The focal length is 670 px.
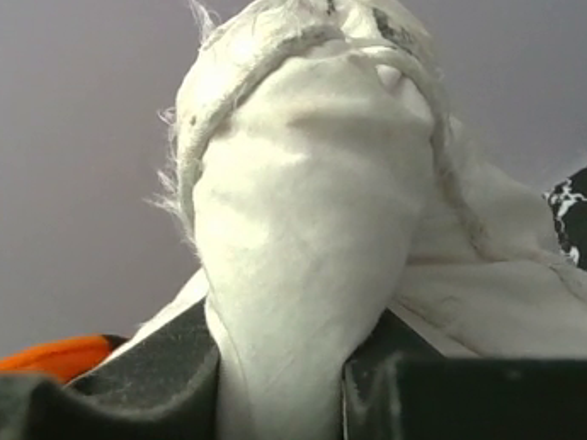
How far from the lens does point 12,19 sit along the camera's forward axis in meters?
0.525

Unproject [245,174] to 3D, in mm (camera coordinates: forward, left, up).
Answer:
(103, 7, 7)

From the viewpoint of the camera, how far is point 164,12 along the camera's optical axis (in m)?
0.508

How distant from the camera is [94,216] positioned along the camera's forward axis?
64.3 centimetres

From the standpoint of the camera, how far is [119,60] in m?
0.537

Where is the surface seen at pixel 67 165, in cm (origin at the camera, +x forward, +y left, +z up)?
(60.9, 20.2, 4.9)

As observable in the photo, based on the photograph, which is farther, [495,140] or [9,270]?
[9,270]

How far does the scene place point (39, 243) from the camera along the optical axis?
0.673m

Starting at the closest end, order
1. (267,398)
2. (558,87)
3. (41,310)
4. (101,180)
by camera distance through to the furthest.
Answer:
(267,398) < (558,87) < (101,180) < (41,310)

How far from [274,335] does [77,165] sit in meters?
0.551

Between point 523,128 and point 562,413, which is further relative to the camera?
point 523,128

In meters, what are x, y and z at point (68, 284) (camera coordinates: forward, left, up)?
(0.705, 0.230, -0.066)

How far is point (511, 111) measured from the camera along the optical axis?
529 mm

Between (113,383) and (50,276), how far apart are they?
0.661m

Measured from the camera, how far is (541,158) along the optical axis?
554 mm

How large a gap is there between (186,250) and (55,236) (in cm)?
12.9

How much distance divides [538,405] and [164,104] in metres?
0.546

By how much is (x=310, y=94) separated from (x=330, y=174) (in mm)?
13

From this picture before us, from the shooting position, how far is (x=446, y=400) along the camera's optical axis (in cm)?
3.8

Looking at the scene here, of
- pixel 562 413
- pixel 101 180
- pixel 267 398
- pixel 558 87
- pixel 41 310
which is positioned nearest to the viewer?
pixel 562 413

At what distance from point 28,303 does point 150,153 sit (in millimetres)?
254

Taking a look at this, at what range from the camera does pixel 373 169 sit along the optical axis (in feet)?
0.337

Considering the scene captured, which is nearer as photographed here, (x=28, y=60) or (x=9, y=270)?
(x=28, y=60)
